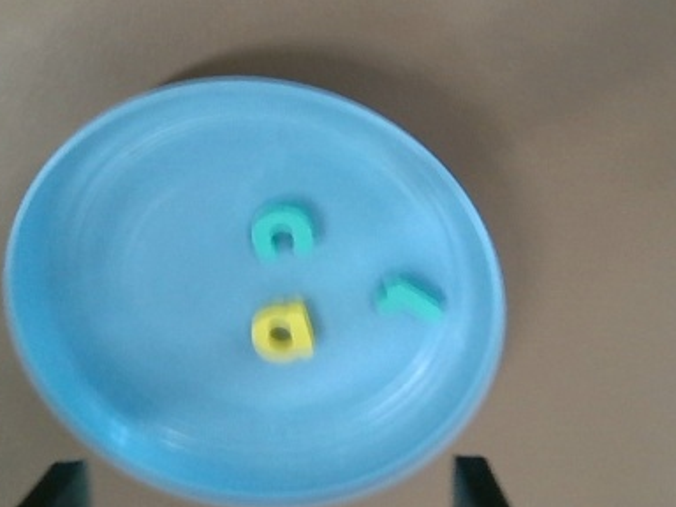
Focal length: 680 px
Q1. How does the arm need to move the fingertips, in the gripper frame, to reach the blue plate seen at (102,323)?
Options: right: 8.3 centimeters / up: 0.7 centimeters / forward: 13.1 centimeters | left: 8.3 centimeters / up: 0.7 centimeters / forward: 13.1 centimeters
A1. left: 8.3 centimeters / up: 0.7 centimeters / forward: 13.1 centimeters

